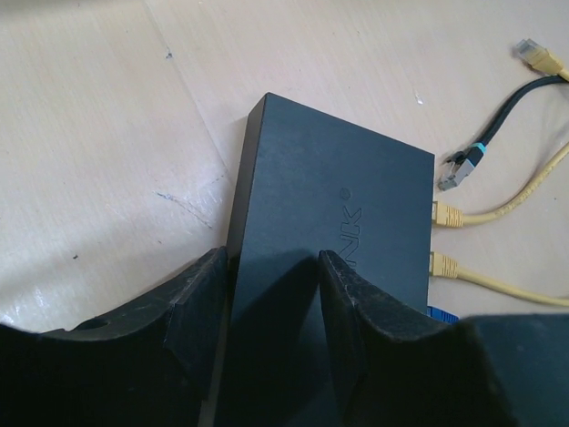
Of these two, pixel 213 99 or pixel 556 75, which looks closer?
pixel 213 99

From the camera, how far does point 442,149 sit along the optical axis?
0.740ft

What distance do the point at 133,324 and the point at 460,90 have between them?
24.9cm

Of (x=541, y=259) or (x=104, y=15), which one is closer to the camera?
(x=104, y=15)

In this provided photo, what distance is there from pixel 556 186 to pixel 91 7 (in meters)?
0.32

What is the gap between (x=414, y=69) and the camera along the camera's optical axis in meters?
0.23

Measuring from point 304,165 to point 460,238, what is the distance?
0.420ft

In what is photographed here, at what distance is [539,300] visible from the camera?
24.0cm

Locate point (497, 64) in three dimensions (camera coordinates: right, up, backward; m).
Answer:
(0.159, 0.111, -0.262)

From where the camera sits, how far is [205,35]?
0.561 ft

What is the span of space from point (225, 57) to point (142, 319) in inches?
5.41

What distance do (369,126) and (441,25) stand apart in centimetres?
10.6

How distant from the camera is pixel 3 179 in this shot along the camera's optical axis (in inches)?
5.13

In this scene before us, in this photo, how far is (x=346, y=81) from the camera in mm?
202

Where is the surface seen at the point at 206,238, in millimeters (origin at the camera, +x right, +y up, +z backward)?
(-34, -11, -157)

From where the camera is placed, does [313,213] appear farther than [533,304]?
No

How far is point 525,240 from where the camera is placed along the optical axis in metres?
0.25

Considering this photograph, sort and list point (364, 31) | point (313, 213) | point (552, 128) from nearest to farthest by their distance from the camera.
point (313, 213) < point (364, 31) < point (552, 128)

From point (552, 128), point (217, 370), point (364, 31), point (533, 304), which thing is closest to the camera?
point (217, 370)

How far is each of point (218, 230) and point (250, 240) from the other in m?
0.03

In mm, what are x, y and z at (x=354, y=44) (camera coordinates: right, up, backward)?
(41, 99, -208)

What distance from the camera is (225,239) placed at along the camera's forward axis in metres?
0.16

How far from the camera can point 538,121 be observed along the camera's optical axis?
27.4 centimetres
